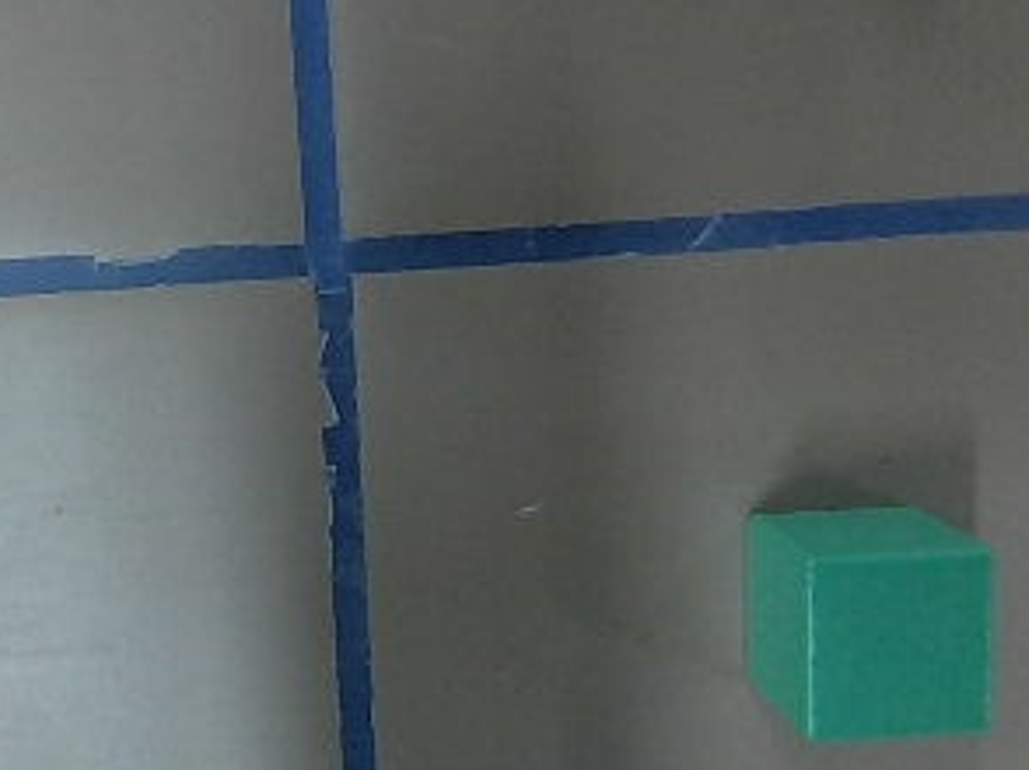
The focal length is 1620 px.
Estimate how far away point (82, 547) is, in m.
0.447
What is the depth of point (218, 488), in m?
0.446
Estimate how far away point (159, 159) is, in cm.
43.1
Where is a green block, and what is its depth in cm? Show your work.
Pixel: (869, 596)
Opposite edges: (747, 624), (992, 624)
Span in the image = 992 - 747 = 245 px
Physical span ≈ 6.4 cm
Distance = focal length · physical span / span in the image = 1620 · 6.4 / 245 = 42.3 cm
